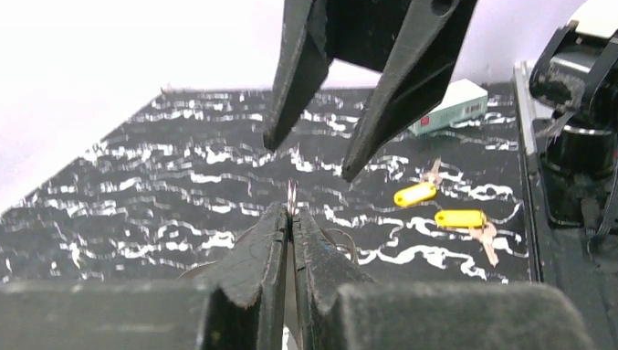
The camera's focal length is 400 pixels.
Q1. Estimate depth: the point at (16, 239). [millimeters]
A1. 521

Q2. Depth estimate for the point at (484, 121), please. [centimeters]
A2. 55.5

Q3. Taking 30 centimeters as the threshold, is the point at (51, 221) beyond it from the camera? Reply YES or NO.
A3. YES

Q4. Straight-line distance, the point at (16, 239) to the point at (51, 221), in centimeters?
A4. 4.7

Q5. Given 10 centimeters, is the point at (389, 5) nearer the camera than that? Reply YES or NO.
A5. NO

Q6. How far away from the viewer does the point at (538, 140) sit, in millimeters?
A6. 480

